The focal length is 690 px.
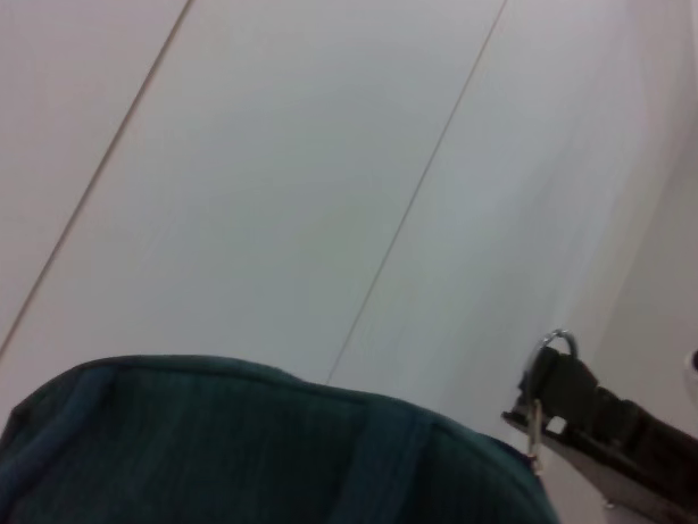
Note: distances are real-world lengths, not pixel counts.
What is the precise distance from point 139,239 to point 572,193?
2.651 feet

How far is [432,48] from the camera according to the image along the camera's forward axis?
69.8 centimetres

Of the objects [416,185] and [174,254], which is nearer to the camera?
[174,254]

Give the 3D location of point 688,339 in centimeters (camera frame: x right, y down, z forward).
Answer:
(69.5, 15.9, 144.6)

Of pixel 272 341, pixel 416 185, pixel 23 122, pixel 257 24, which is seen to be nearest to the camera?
pixel 23 122

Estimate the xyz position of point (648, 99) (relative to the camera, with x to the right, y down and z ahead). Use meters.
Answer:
(0.540, -0.294, 1.271)

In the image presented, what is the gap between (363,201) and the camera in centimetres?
67.6

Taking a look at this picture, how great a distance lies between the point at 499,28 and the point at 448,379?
1.514 ft

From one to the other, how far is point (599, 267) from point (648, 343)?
10.01 inches

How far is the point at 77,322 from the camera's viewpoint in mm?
470

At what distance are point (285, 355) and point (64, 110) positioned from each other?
1.057 ft

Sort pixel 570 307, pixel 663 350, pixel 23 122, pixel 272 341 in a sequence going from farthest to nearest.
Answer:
pixel 663 350
pixel 570 307
pixel 272 341
pixel 23 122

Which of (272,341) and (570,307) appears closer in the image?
(272,341)

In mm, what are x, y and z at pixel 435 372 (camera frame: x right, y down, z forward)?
(116, 148, 929)

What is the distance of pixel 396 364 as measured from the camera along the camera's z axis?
83.5 cm

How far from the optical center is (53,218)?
17.07 inches

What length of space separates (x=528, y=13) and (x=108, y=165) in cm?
58.8

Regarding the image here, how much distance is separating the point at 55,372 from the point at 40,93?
0.185 meters

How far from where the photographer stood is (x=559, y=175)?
1051 millimetres

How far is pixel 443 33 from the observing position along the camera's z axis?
70.7 cm

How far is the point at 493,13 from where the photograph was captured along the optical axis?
77.9 centimetres

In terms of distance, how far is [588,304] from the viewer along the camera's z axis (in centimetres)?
135.9

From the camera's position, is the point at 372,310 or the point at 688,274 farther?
the point at 688,274
